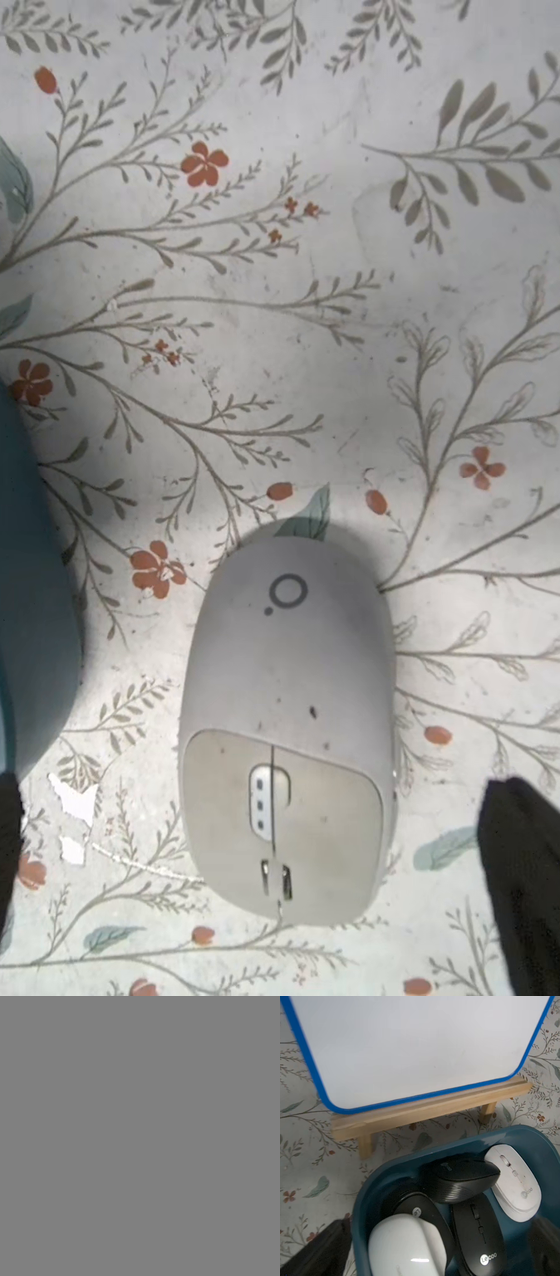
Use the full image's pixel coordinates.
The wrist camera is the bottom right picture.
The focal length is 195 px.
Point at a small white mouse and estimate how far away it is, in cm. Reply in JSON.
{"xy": [514, 1185], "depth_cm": 25.5}
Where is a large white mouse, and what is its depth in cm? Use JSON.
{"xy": [409, 1248], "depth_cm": 17.6}
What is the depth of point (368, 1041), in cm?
13.8
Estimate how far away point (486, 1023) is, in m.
0.168
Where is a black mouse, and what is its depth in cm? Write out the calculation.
Location: (478, 1242)
Opposite edges: (456, 1243), (502, 1235)
Size in the image = √((502 - 456)² + (1243 - 1235)²) = 47 px
Actual size ≈ 5.7 cm
Depth = focal length · actual size / size in the image = 195 · 5.7 / 47 = 23.6 cm
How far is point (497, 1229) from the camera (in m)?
0.234
